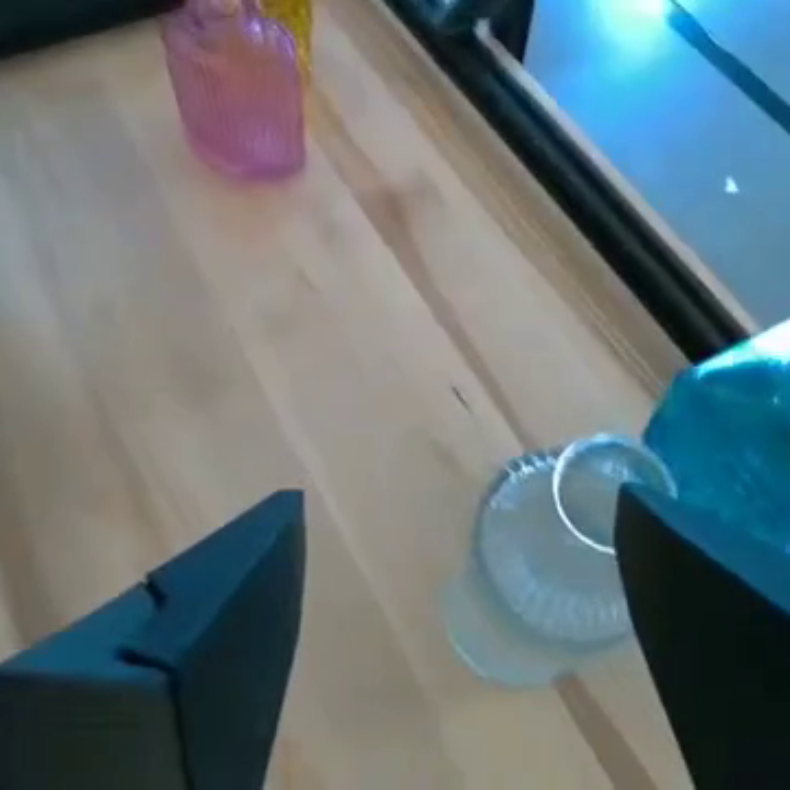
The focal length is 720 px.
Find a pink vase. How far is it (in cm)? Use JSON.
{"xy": [233, 62], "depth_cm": 33.8}
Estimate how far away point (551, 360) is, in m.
0.337
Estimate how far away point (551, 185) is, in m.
0.386
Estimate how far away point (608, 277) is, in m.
0.363
